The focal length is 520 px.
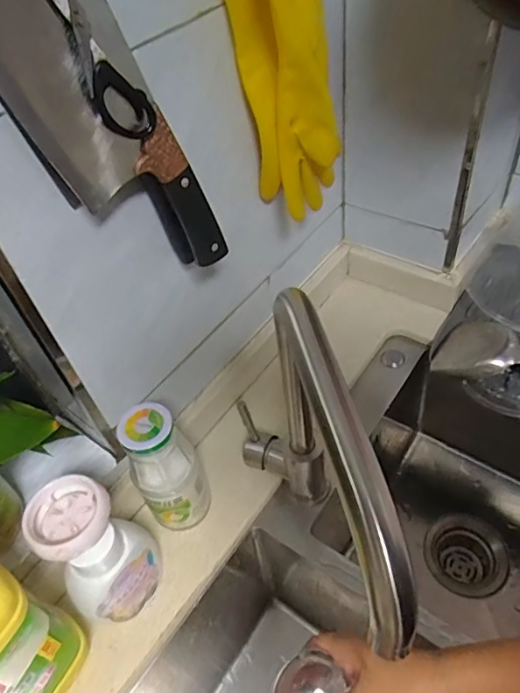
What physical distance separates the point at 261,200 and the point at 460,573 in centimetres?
59.1

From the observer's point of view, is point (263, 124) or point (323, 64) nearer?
point (323, 64)

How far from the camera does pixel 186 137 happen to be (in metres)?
0.528

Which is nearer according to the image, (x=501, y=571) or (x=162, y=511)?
(x=162, y=511)

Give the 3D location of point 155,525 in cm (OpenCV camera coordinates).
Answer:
(-11.3, 19.3, 56.6)

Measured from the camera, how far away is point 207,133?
51.7cm

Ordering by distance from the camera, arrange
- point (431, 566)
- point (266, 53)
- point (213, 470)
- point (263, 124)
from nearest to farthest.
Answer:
point (266, 53) < point (263, 124) < point (213, 470) < point (431, 566)

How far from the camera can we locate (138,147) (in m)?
0.373

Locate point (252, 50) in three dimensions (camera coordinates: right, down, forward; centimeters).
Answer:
(-0.6, -25.1, 43.6)

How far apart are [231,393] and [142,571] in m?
0.233

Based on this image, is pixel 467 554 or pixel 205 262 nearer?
pixel 205 262

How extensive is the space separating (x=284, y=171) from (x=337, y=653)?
1.446ft

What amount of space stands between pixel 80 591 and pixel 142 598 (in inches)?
2.63

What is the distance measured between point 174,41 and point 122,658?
1.846 ft

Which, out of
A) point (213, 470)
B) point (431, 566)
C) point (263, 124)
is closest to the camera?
point (263, 124)

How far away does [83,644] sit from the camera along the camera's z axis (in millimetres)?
466

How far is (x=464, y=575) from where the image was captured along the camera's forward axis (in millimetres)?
741

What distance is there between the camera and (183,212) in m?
0.425

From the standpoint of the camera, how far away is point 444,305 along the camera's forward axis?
734mm

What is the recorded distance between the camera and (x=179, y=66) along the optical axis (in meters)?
0.465

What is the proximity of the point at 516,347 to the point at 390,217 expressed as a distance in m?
0.238

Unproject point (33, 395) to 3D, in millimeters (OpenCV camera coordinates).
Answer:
(-230, 50, 532)

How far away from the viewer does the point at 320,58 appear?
1.456 ft
